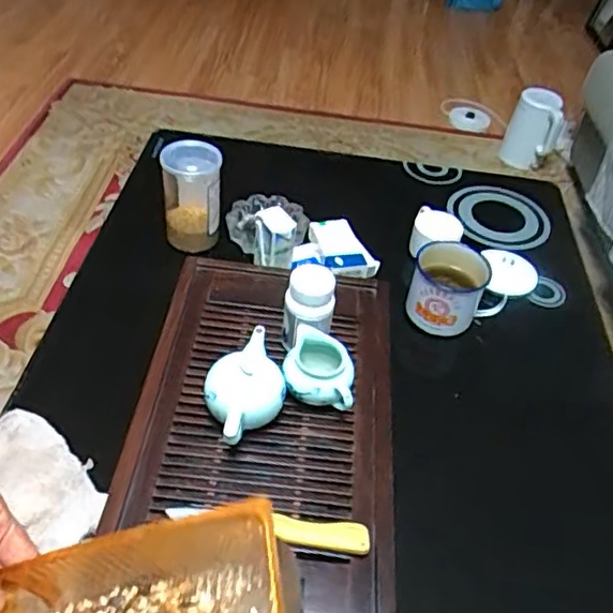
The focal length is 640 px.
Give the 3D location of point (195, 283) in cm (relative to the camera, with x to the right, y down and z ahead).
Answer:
(-15.3, -3.2, 87.9)

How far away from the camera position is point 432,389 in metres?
0.961

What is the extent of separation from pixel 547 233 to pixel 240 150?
58.8cm

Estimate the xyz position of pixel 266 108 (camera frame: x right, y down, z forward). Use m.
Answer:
(-0.135, -0.662, 2.138)

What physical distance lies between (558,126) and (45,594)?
1.990 meters

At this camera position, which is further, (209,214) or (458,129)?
(458,129)

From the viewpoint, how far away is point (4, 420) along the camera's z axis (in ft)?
2.395

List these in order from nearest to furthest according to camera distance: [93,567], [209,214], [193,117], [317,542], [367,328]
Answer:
[93,567], [317,542], [367,328], [209,214], [193,117]

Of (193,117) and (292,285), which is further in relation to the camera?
(193,117)

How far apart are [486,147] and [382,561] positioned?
177.7 cm

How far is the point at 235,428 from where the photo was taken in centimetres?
65.9

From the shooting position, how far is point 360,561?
2.005ft

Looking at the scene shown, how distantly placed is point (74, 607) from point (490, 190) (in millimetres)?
982

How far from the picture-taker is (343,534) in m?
0.622

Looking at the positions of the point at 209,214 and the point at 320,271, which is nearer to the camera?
the point at 320,271

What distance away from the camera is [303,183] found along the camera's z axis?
1.195 m

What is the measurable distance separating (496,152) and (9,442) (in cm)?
188.8

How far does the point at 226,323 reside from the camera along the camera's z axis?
2.738ft

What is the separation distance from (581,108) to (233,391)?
5.878 feet

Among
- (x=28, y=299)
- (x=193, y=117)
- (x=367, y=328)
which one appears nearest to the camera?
(x=367, y=328)

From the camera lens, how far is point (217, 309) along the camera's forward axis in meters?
0.848

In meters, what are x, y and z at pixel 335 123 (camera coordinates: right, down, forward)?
(0.101, -0.629, 2.197)

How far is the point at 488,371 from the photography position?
3.091 feet
